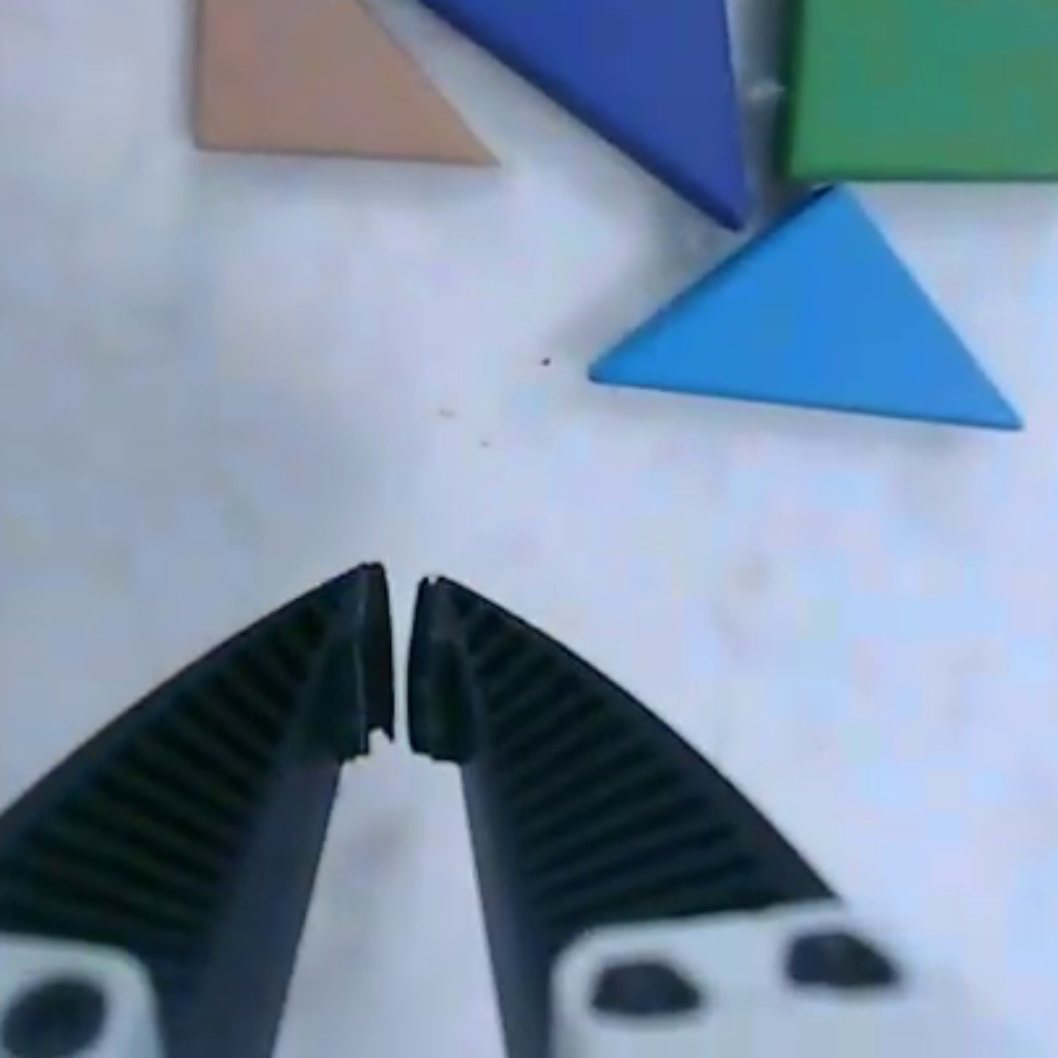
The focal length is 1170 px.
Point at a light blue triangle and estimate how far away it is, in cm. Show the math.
Position in the image: (816, 330)
Edges: (804, 405), (828, 190)
Apparent size = sqrt((828 - 804)^2 + (405 - 190)^2) = 216 px
Actual size: about 2.4 cm
Distance = focal length * actual size / apparent size = 1170 * 2.4 / 216 = 13.0 cm
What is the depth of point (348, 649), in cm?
11.4
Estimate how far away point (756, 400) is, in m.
0.134
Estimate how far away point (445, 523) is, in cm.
14.7
